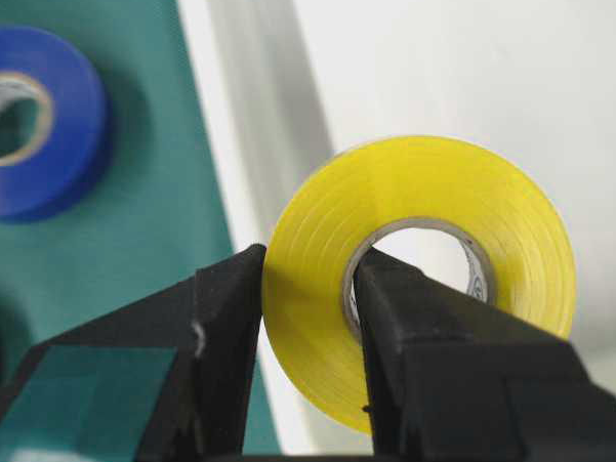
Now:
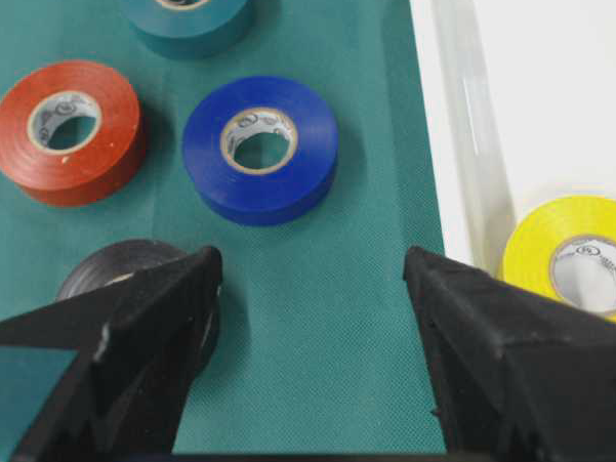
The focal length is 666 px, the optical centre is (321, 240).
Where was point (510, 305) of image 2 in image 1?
on the gripper
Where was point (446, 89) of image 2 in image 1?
[217, 14]
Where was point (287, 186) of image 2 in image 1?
[46, 172]
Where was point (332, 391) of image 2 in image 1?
hidden
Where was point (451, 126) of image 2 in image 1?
[225, 68]
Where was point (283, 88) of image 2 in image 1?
[21, 38]
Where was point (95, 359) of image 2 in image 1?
on the gripper
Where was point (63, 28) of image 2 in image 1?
out of view
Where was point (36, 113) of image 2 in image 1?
out of view
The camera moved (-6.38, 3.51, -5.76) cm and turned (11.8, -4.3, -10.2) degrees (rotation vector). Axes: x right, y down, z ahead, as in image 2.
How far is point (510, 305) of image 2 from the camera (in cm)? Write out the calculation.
Match in image 1: it moves with the camera, so can't triangulate
Depth ≈ 10.8 cm
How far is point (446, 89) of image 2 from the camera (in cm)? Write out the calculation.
Match in image 1: (217, 14)
Lens distortion: small
Without the rotation = (217, 14) rotated by (-11.8, 4.3, 10.2) degrees = (299, 150)
Disparity in x = 299 - 446 = -147 px
Pixels from centre = 299 - 321 = -22 px
Depth = (focal length · move right - pixels from centre · move ahead) / disparity = (666 · (-6.38) - (-22) · (-5.76)) / (-147) = (-4249.08 - 126.72) / (-147) = -4375.8 / (-147) = 29.8 cm
